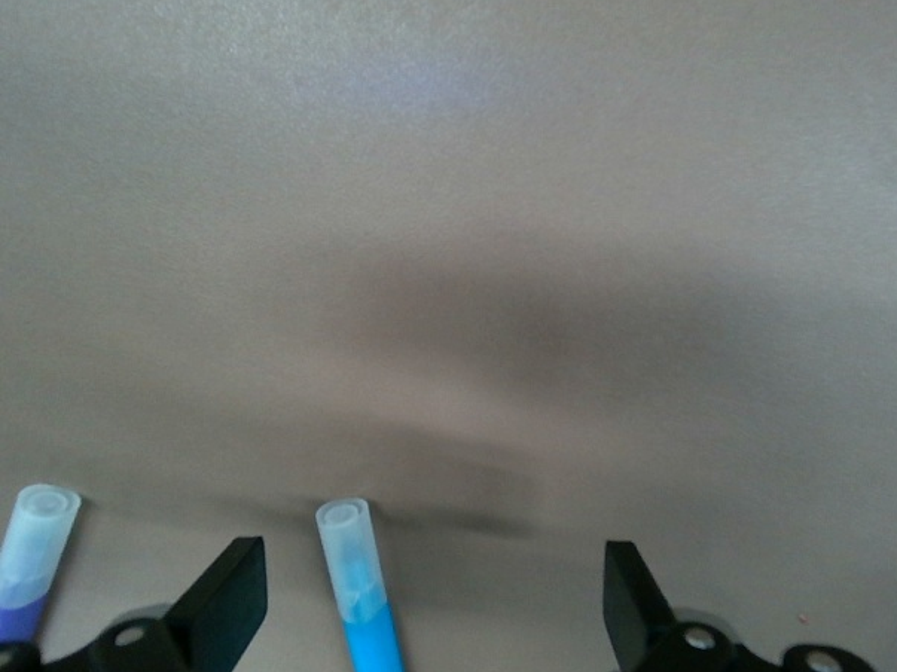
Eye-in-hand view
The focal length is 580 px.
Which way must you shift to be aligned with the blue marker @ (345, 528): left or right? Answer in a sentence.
Relative to my fingers, the blue marker @ (345, 528) is on my left.

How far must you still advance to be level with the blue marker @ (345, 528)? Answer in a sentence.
The axial distance from the jaws to the blue marker @ (345, 528) is 0.6 cm.

